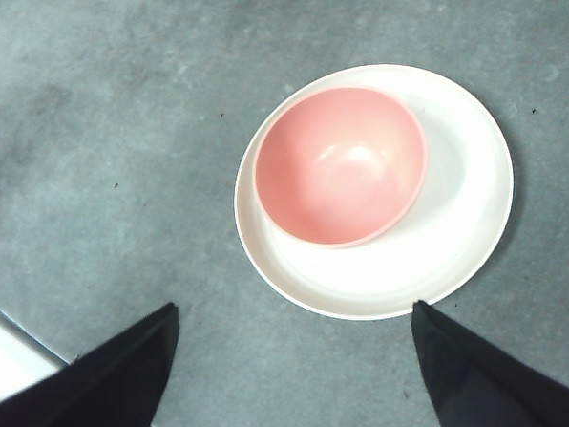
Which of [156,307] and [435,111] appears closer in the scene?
[435,111]

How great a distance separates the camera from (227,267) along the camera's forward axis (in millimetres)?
353

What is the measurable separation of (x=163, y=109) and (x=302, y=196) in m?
0.189

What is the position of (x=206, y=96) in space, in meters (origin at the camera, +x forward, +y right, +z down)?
(0.425, -0.076, -0.115)

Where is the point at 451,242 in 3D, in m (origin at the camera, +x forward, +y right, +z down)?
(0.300, 0.117, 0.020)

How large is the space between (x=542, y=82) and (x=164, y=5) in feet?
1.306

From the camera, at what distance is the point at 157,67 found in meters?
0.462

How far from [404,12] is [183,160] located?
24.2 cm

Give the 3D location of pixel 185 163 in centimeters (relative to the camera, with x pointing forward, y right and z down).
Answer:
(40.4, -9.2, -4.6)

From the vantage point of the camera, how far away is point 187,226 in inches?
14.91

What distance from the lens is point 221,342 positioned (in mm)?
332

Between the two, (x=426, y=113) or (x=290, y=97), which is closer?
(x=426, y=113)

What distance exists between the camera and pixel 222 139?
40.0 centimetres

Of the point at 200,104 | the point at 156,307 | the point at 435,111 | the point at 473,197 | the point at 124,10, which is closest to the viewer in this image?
the point at 473,197

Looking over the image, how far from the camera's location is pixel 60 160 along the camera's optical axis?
0.457 meters

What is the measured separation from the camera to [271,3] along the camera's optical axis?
0.442 m

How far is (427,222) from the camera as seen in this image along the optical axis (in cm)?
31.2

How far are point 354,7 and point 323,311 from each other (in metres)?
0.288

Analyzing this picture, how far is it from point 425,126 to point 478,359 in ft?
0.925

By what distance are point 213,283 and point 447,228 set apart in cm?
18.6

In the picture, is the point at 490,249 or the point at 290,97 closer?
the point at 490,249

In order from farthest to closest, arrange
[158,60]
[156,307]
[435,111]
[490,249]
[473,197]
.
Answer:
[158,60], [156,307], [435,111], [473,197], [490,249]

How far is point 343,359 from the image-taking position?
0.983 ft
